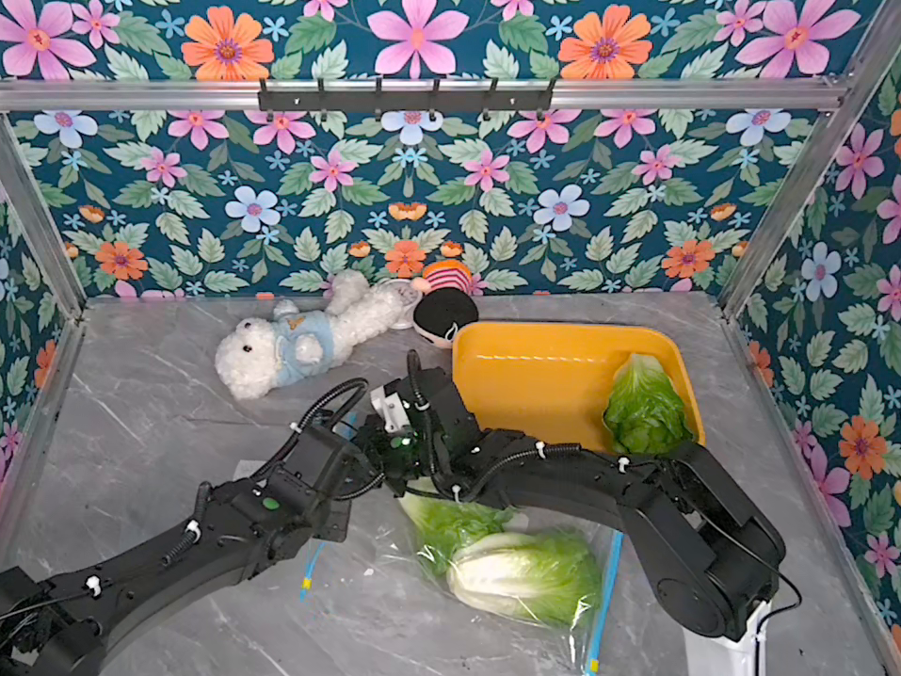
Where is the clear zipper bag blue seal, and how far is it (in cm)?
(547, 573), 82.3 cm
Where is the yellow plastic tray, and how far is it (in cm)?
(545, 378), 110.8 cm
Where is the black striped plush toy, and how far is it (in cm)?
(445, 301), 113.4 cm
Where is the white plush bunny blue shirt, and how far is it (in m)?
(253, 357), 1.045 m
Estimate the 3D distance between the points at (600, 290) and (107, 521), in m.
0.906
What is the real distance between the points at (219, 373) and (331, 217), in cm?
31.5
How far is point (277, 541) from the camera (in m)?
0.619
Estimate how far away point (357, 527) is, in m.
0.960
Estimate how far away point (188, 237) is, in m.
1.160
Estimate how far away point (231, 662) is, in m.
0.851
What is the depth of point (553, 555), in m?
0.827
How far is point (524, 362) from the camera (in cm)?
114.2
